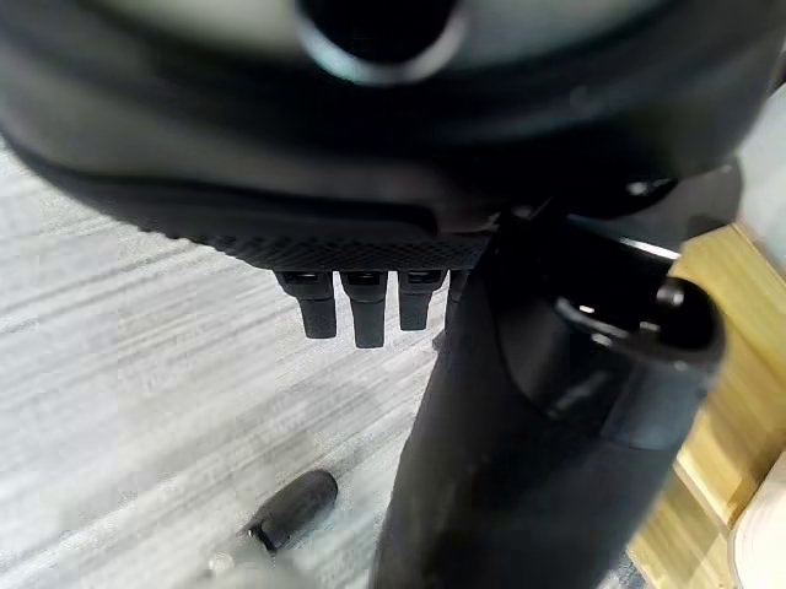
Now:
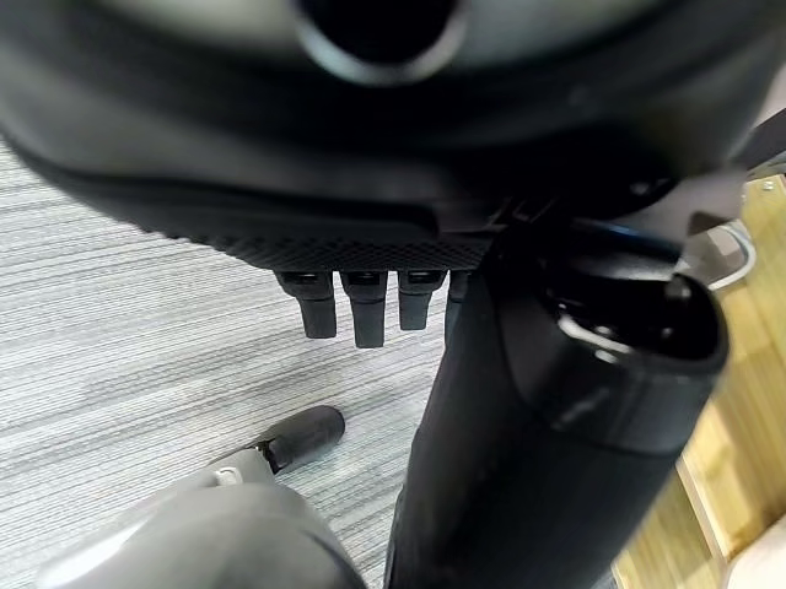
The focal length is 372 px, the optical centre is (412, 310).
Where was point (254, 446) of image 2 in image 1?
[247, 530]
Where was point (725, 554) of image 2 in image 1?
[726, 522]
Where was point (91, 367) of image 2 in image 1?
[65, 489]
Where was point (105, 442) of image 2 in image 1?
[93, 564]
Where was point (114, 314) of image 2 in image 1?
[80, 429]
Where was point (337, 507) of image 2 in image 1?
[347, 573]
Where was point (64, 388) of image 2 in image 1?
[42, 517]
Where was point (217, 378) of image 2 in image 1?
[198, 469]
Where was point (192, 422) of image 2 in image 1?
[179, 522]
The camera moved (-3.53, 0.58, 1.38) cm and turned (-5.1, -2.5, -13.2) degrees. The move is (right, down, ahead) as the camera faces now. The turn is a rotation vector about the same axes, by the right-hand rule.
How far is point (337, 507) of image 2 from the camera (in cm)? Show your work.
Match in image 1: (347, 573)
Lens distortion: small
Without the rotation = (347, 573) rotated by (5.1, 2.5, 13.2) degrees = (316, 506)
Parallax in x = 316 - 337 = -21 px
Pixels from centre = 316 - 412 = -96 px
Depth = (focal length · move right - pixels from centre · move ahead) / parallax = (372 · (-3.53) - (-96) · 1.38) / (-21) = (-1313.16 - (-132.48)) / (-21) = -1180.68 / (-21) = 56.2 cm
